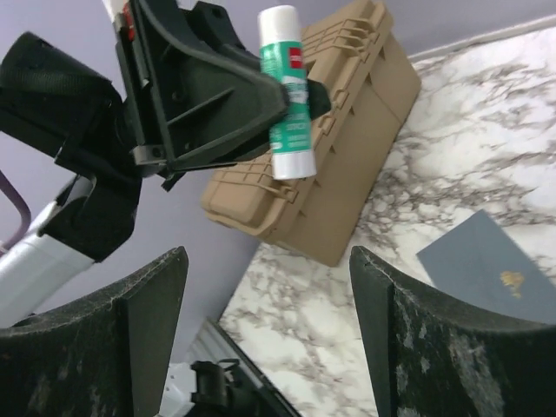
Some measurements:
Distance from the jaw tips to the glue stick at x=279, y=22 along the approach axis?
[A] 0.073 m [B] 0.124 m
[A]
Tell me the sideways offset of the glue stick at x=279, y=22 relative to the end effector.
right by 0.006 m
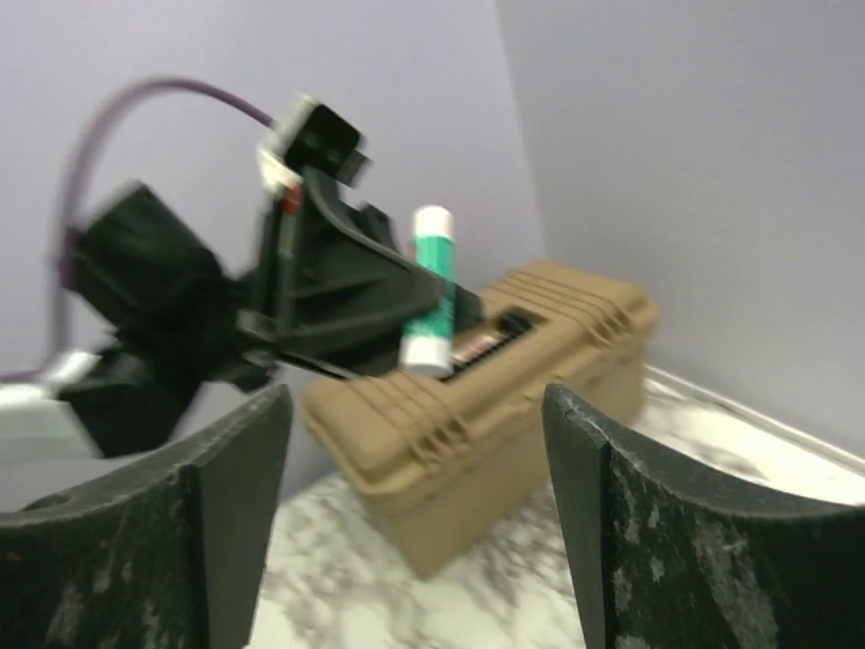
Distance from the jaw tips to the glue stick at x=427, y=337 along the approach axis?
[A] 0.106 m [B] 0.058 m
[B]
